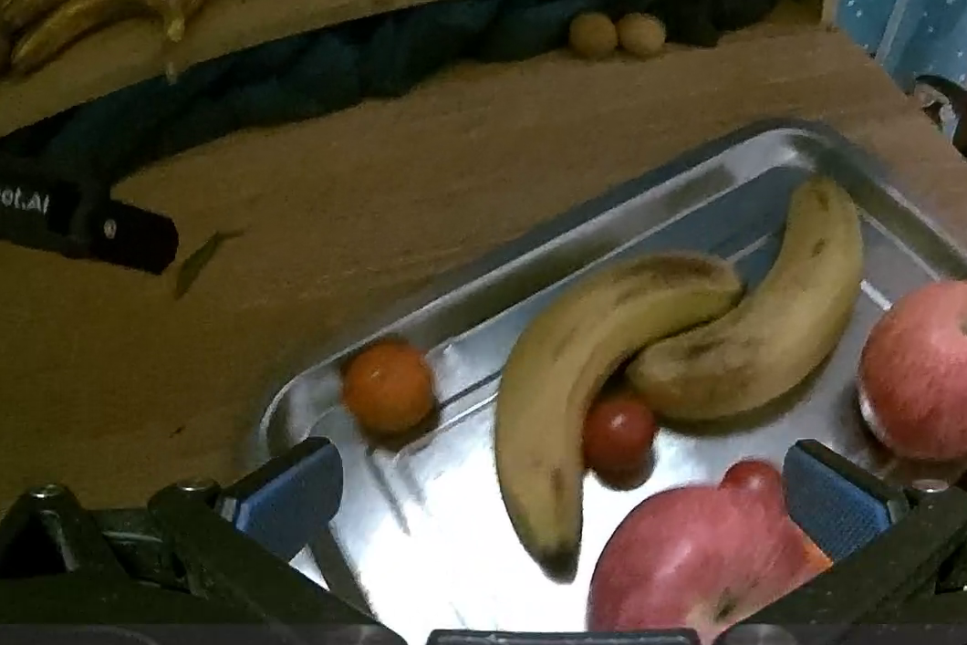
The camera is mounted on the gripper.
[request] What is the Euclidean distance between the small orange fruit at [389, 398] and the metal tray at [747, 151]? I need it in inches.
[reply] 8
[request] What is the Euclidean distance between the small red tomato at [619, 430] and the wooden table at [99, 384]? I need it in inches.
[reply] 9
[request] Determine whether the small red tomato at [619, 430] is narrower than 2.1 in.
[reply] yes
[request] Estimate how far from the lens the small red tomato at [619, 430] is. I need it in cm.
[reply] 22
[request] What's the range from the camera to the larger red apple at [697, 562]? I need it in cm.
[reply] 16
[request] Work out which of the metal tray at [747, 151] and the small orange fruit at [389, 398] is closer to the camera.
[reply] small orange fruit
